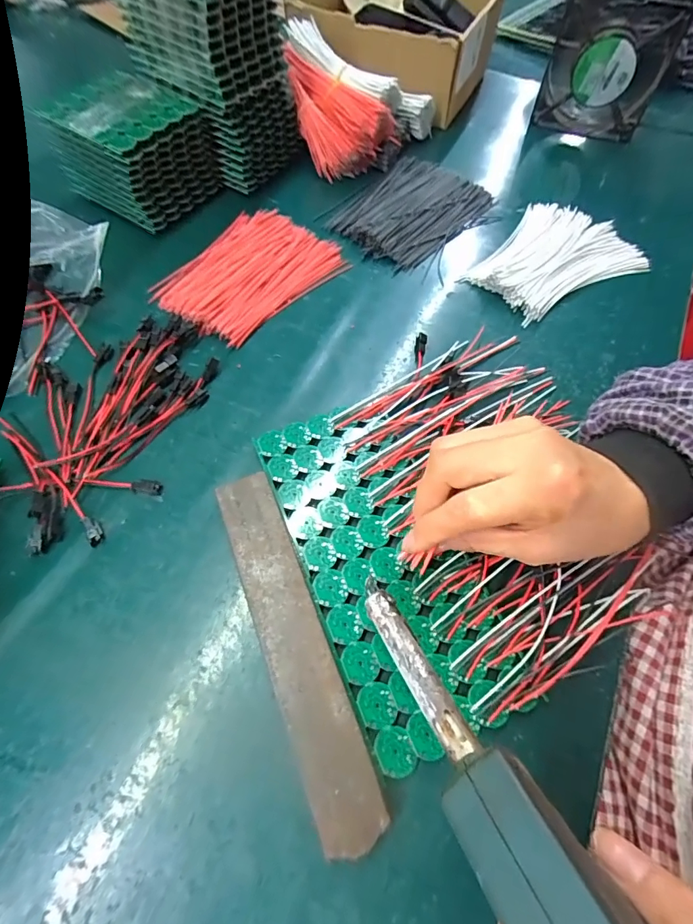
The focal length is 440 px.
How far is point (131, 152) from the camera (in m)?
0.38
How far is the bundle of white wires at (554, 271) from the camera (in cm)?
40.7
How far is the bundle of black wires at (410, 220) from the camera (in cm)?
44.8
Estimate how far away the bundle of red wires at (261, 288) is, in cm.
39.8
